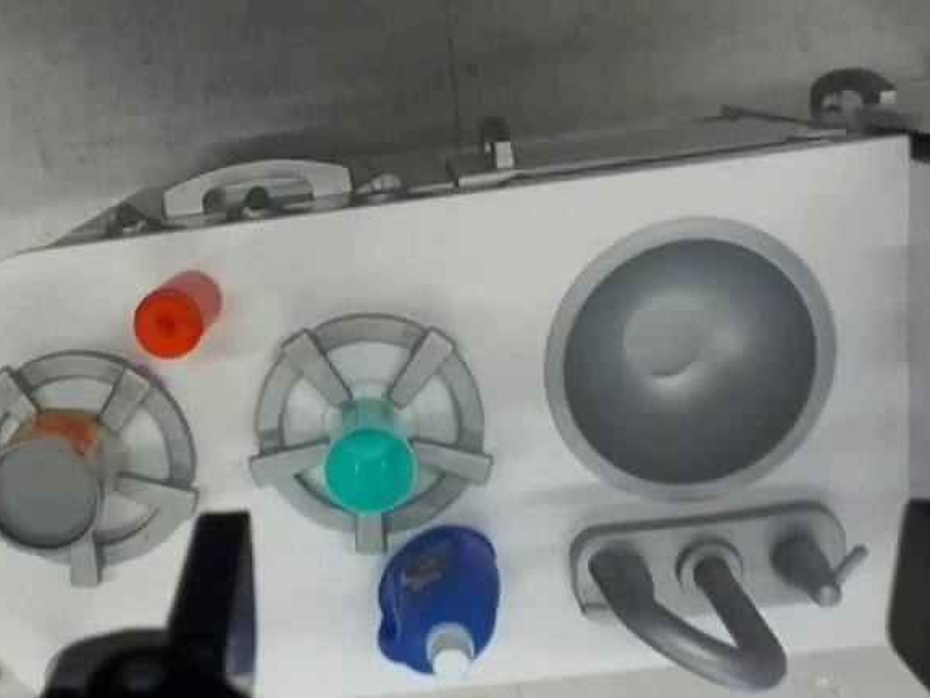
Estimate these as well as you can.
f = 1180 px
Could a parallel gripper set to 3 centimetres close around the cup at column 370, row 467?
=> no
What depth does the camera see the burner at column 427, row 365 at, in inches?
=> It's about 26.0 inches away.
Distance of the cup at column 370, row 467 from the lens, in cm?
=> Somewhere near 65.0 centimetres.
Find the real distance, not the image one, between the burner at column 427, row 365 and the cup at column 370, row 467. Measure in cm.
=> Roughly 6.5 centimetres in a straight line.
